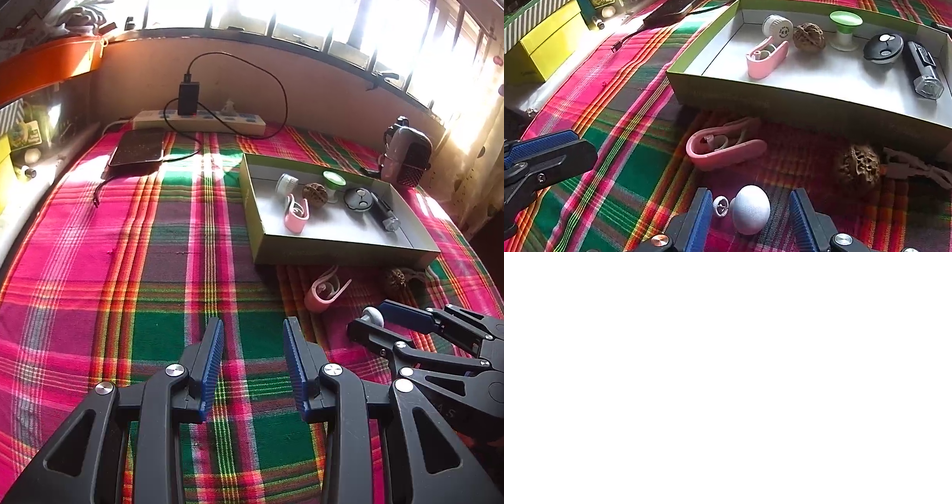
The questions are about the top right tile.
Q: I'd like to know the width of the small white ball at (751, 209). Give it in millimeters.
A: 20 millimeters
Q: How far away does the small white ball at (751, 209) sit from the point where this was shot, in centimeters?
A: 11.0 centimeters
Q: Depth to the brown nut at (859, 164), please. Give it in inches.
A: 4.5 inches
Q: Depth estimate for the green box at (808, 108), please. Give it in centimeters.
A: 13.9 centimeters
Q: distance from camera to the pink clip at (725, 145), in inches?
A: 5.6 inches
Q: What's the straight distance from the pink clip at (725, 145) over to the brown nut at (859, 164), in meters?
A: 0.078 meters
